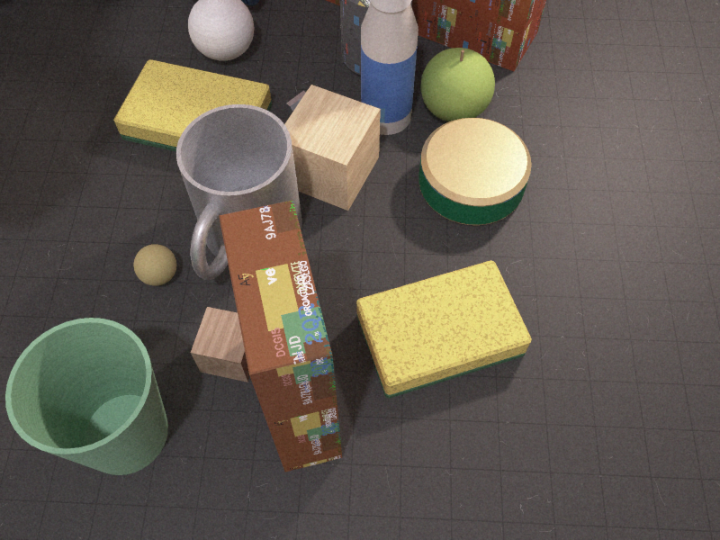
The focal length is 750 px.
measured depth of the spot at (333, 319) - 54 cm
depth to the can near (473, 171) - 57 cm
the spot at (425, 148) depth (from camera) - 58 cm
